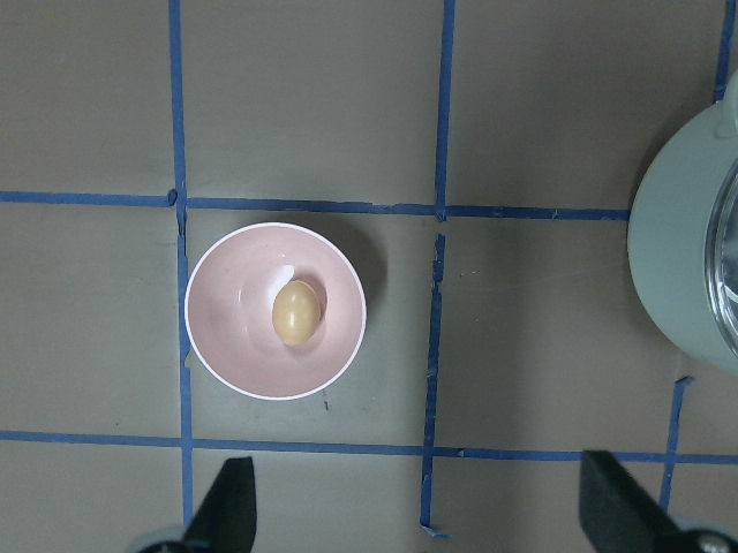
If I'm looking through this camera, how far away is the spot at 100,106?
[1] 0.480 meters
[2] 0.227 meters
1

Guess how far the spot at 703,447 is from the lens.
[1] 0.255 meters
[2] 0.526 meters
2

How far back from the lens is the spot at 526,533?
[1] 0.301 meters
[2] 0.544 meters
2

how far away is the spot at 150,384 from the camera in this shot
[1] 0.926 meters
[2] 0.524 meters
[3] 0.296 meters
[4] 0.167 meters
2

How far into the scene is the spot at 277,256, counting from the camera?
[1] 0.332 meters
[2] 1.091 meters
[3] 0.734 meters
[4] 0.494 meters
4

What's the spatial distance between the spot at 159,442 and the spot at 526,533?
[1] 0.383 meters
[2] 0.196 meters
1

